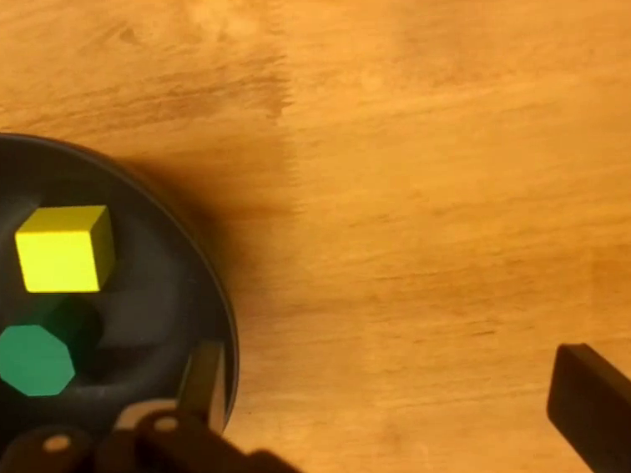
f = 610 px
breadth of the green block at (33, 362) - 0.032m
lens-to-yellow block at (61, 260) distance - 0.269m
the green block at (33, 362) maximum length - 0.052m
